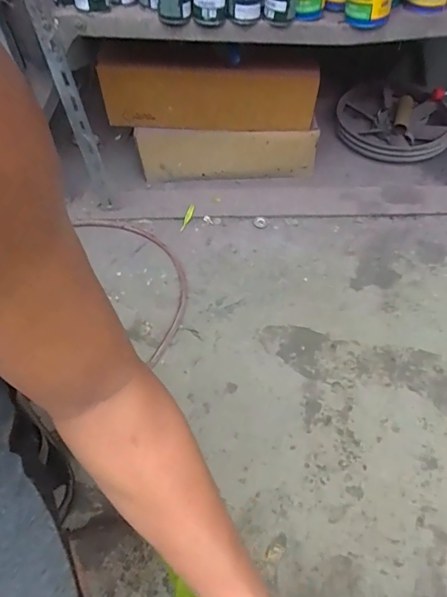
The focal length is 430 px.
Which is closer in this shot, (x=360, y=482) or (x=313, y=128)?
(x=360, y=482)

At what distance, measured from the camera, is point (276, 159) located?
40.25 inches

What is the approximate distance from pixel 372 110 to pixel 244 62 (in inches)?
25.48

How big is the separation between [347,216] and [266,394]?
0.48 metres

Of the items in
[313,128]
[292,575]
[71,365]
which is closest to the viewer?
[71,365]

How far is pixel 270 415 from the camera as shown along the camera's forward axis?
0.74m

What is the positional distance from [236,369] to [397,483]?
315 mm

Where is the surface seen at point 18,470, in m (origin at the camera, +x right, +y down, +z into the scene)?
(-0.177, 0.149, 0.389)

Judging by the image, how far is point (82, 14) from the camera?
2.169 ft

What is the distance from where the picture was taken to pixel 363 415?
728 mm

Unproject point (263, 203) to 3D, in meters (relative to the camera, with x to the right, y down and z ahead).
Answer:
(0.099, -0.235, 1.048)

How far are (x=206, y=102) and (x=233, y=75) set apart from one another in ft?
0.32

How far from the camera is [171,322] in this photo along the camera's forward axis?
0.84m

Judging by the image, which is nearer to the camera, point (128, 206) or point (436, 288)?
point (436, 288)

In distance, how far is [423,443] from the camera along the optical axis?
2.305ft

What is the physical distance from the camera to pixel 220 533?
368 mm

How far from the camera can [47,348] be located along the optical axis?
284 millimetres

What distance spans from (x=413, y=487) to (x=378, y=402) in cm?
13.7

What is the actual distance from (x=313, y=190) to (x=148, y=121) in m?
0.42

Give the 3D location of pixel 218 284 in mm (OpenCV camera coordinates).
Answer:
(-9, -31, 897)

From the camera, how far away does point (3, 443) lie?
1.297 feet

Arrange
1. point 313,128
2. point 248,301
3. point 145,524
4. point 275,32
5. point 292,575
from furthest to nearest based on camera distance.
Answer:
point 313,128 > point 248,301 > point 275,32 > point 292,575 > point 145,524

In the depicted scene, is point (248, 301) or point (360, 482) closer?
point (360, 482)
